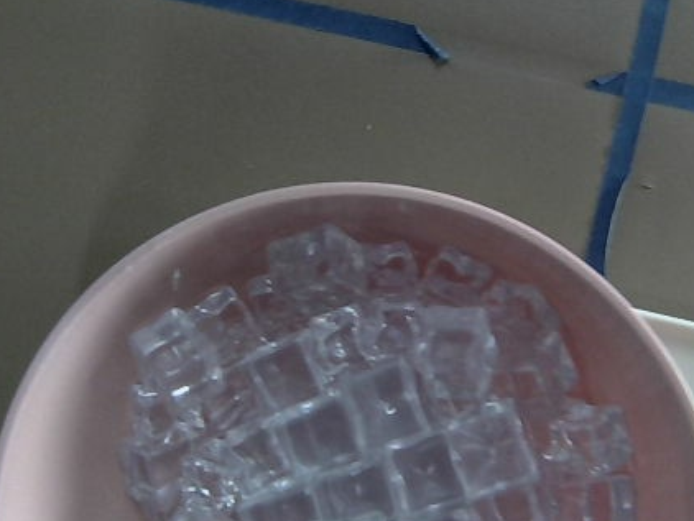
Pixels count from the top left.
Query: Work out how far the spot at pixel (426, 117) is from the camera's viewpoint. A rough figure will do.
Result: I'd say 302 millimeters.
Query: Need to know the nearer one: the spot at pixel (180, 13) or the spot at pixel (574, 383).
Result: The spot at pixel (574, 383).
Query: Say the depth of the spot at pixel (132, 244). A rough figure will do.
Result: The spot at pixel (132, 244) sits about 315 millimeters away.
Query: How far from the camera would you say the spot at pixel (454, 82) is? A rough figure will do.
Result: Somewhere near 301 millimeters.
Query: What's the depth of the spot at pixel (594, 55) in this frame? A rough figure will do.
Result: Maybe 295 millimeters.
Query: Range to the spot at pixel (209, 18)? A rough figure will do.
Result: The spot at pixel (209, 18) sits about 310 millimeters away.
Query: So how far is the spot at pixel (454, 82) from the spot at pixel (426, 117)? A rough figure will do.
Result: Estimated: 17 millimeters.
